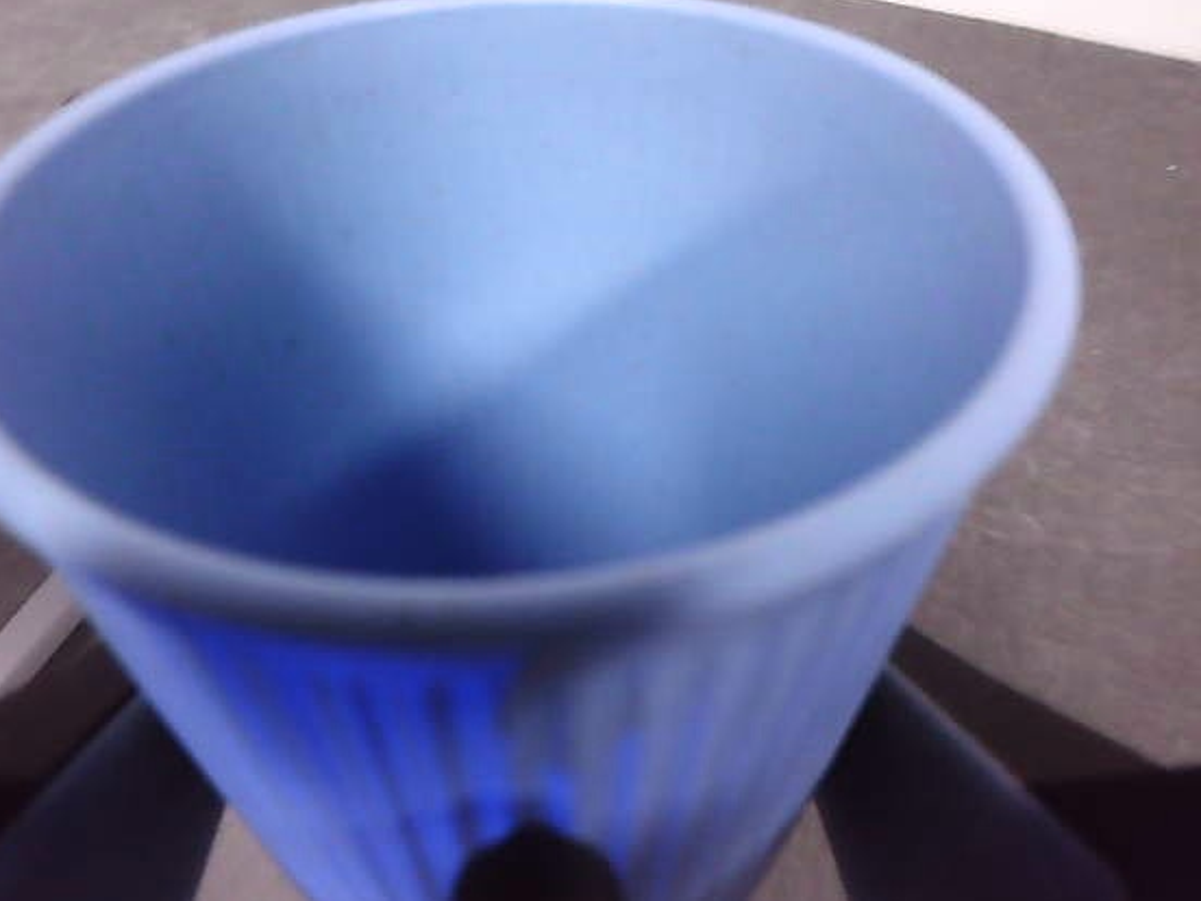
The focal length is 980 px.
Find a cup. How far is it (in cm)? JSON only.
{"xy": [505, 416], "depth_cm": 13.1}
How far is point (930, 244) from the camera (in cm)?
8.7
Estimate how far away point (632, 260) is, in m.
0.118
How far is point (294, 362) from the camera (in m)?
0.115
